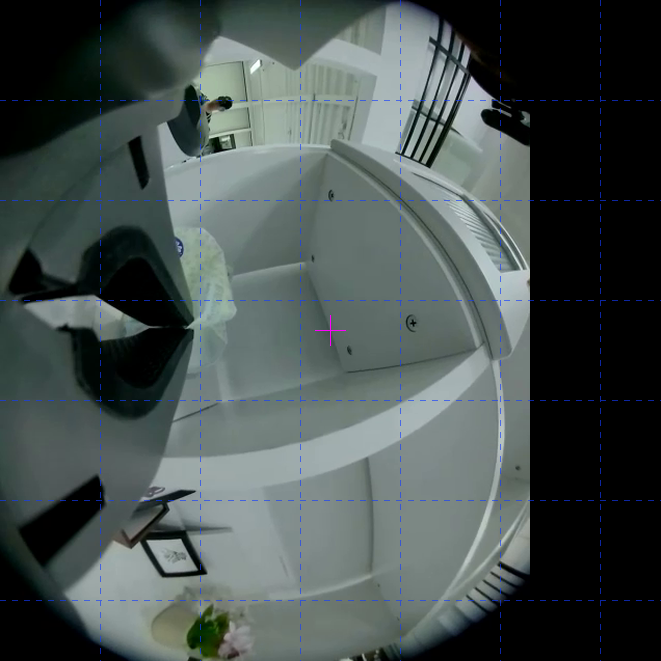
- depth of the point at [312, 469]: 4.6cm.
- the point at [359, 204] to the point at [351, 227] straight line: 2.9cm.
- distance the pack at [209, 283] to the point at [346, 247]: 17.2cm.
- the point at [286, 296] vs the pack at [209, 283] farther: The point at [286, 296].
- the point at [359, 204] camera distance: 12.4cm.
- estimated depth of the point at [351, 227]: 15.0cm.
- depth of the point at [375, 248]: 12.6cm.
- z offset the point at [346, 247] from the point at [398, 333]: 5.0cm.
